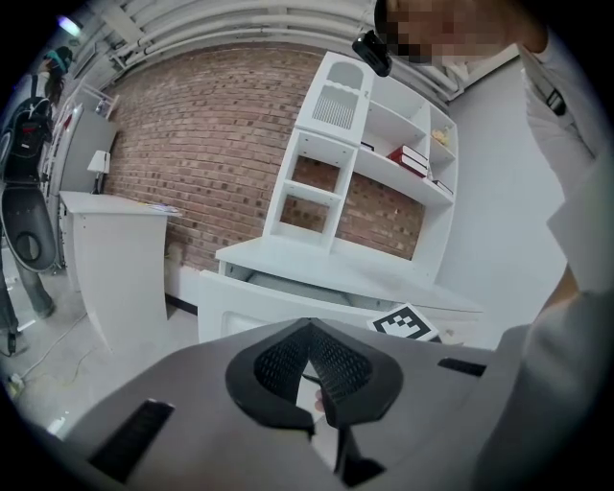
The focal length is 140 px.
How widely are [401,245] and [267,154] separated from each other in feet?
3.755

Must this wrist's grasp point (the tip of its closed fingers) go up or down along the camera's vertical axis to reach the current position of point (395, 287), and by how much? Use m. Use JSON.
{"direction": "down", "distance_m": 0.065}

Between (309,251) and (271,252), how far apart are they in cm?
20.2

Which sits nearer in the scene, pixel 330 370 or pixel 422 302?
pixel 330 370

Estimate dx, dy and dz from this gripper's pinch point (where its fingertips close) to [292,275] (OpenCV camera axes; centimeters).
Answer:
(-3.6, 0.1, 15.0)

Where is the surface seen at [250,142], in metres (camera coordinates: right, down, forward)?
(-0.373, -0.685, 0.806)

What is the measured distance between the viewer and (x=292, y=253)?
0.421m

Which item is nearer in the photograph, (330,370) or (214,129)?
(330,370)

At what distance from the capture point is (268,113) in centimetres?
77.9

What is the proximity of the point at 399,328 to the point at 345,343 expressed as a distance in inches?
4.92

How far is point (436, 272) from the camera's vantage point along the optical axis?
0.711 metres

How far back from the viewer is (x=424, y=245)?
85.1 cm

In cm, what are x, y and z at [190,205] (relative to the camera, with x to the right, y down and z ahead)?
(-81.6, -28.0, 83.5)

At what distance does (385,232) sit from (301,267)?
0.872 metres

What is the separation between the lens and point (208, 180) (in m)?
0.822

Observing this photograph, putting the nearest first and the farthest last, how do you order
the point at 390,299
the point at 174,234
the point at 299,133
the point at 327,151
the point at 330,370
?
the point at 330,370 < the point at 390,299 < the point at 299,133 < the point at 327,151 < the point at 174,234

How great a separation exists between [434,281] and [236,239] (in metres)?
1.278

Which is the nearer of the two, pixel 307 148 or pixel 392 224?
pixel 307 148

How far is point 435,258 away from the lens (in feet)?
2.436

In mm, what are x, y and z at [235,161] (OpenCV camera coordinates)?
(-471, -554, 819)

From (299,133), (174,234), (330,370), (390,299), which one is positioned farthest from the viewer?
(174,234)

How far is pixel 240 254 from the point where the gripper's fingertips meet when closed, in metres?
0.211

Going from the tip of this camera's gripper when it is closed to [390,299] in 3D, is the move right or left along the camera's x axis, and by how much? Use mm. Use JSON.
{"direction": "right", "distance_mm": 180}

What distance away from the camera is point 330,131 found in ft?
1.754

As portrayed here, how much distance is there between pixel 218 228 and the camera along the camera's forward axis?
876 millimetres

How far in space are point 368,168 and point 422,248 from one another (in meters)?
0.664

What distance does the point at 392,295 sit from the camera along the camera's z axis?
291mm
